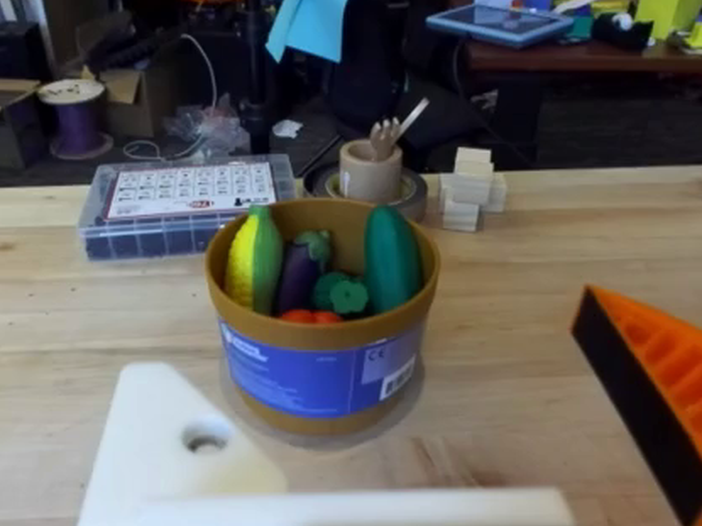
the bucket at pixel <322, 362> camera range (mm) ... 322
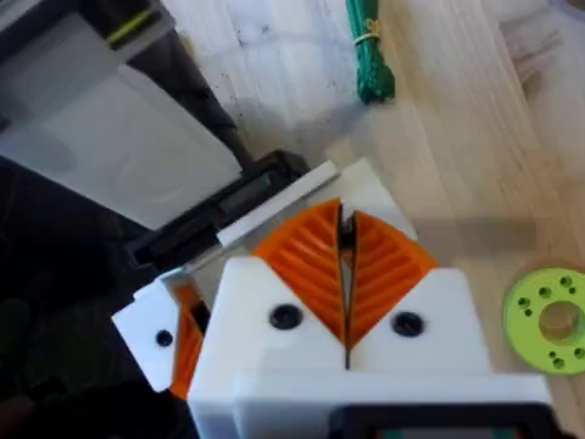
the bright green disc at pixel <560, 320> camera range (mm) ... 369
